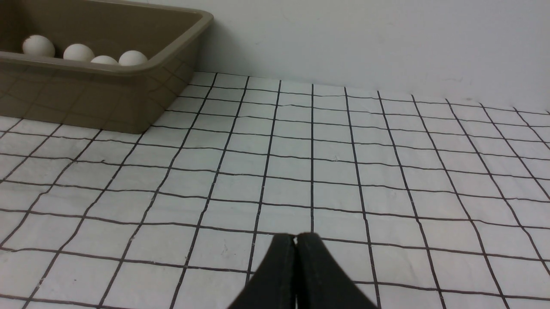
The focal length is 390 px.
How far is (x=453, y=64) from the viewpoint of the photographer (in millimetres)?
539

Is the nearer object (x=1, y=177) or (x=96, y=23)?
(x=1, y=177)

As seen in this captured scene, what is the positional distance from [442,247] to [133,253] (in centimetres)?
25.0

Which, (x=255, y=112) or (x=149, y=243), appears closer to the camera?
(x=149, y=243)

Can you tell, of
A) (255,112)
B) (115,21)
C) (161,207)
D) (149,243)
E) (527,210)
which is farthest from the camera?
(115,21)

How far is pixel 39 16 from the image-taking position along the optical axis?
553 mm

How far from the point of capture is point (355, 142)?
0.46 m

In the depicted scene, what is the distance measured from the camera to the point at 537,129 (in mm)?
510

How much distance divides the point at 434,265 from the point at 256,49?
15.26 inches

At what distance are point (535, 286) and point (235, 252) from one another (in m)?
0.23

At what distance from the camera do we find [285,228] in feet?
1.10

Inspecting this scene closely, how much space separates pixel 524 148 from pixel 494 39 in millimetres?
152

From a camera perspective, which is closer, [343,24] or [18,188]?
[18,188]

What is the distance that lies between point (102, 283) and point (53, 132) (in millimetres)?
232

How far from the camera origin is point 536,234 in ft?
1.14

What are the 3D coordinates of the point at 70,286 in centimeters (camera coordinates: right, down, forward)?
(-14.9, 8.7, 27.4)

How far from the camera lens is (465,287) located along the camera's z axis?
297mm

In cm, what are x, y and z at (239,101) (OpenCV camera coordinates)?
(-5.8, -8.1, 52.3)

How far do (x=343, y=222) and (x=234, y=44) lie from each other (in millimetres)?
338

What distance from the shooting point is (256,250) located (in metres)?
0.31

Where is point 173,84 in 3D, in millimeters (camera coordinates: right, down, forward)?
(-135, -95, 482)

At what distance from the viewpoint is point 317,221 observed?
34.4 cm

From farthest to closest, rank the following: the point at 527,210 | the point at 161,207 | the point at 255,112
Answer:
the point at 255,112 → the point at 527,210 → the point at 161,207
